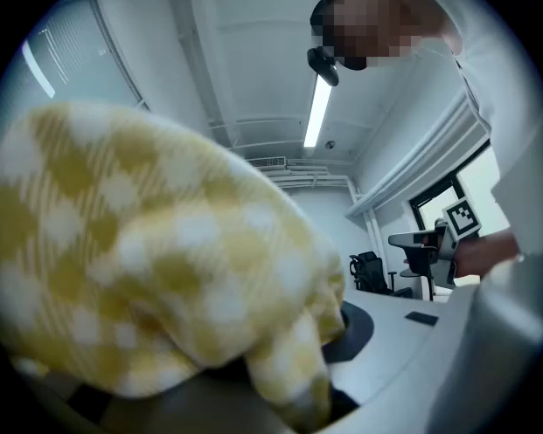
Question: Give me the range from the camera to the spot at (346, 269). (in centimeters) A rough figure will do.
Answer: I'd estimate 242 centimeters.

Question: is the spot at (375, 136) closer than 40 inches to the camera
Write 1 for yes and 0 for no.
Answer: 0

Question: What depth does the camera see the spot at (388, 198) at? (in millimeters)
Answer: The camera is 2034 millimeters from the spot at (388, 198).

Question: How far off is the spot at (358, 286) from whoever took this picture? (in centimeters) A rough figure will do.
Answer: Looks like 175 centimeters.

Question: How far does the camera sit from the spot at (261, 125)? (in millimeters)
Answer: That's 2204 millimeters.

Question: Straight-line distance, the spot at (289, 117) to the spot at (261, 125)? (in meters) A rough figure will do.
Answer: Around 0.54 meters, point to point.

